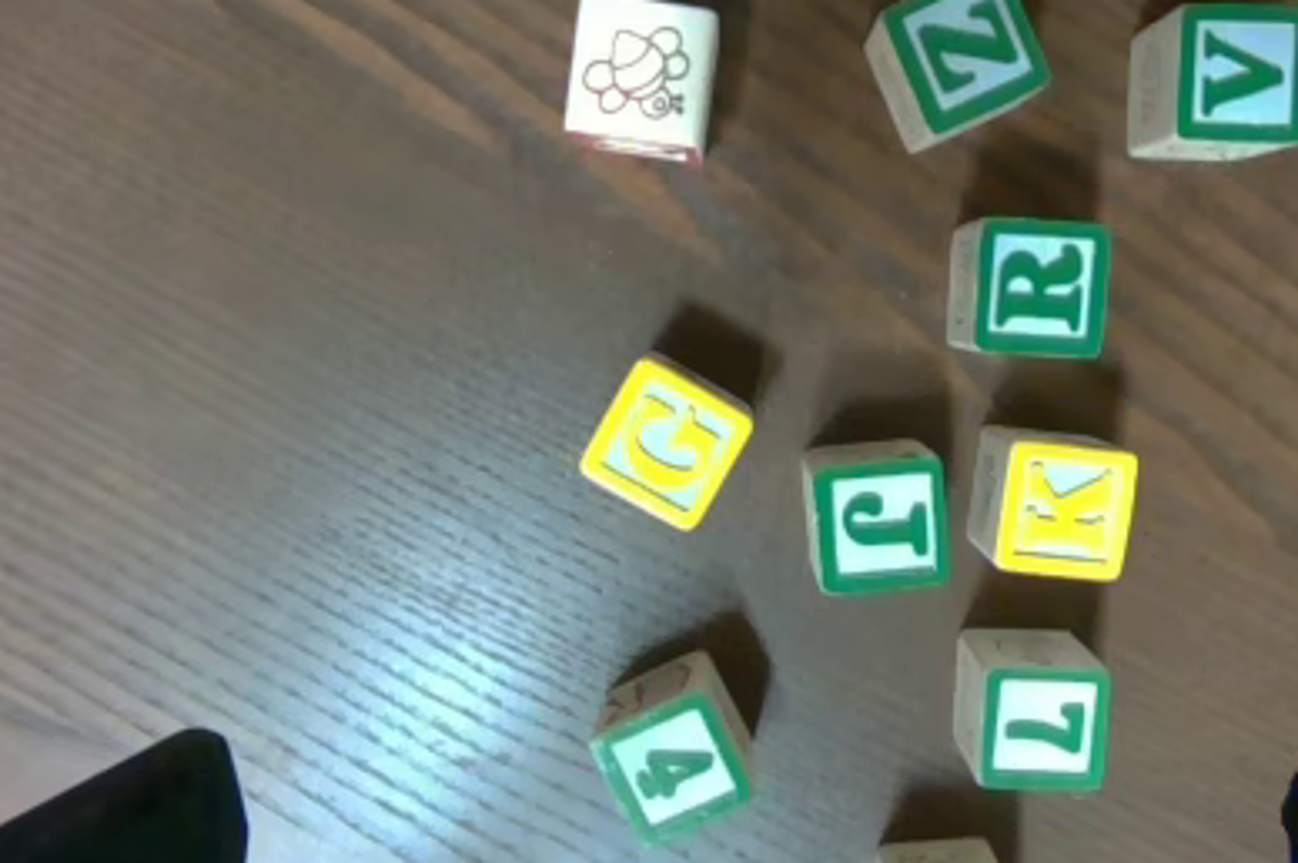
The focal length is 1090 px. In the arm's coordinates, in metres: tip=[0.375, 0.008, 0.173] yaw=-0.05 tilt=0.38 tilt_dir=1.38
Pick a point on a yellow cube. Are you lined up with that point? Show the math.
Yellow cube: pixel (670, 433)
Where the gripper would land: (714, 507)
Gap right in the image ≈ -0.010 m
Gap up in the image ≈ 0.017 m
Image right, in the arm's axes = (cos(yaw), sin(yaw)) = (cos(-0.05), sin(-0.05)) = (0.999, -0.050)
Image up, in the arm's axes = (-sin(yaw), cos(yaw)) = (0.050, 0.999)
Move = gap right · image right + gap up · image up = -0.010 · (0.999, -0.050) + 0.017 · (0.050, 0.999) = (-0.009, 0.017) m
Goal = tip + move = (0.375, 0.008) + (-0.009, 0.017) = (0.366, 0.025) m
Distance to move = √((-0.009)² + 0.017²) = 0.019 m
Lined up (within 0.02 m)? 0.019 < 0.02, so yes
